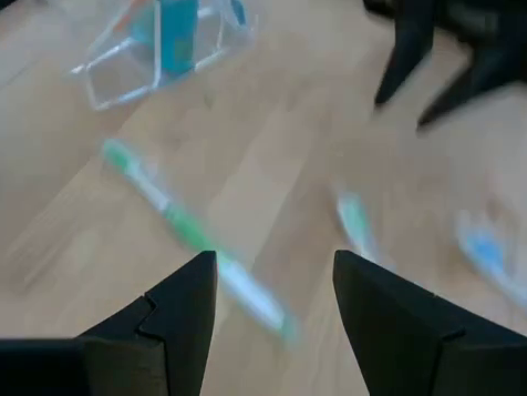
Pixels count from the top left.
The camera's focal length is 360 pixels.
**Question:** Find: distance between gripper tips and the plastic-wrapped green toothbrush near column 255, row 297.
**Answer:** ~0.127 m

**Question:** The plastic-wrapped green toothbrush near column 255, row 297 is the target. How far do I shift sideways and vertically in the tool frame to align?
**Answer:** left 0.001 m, then down 0.081 m

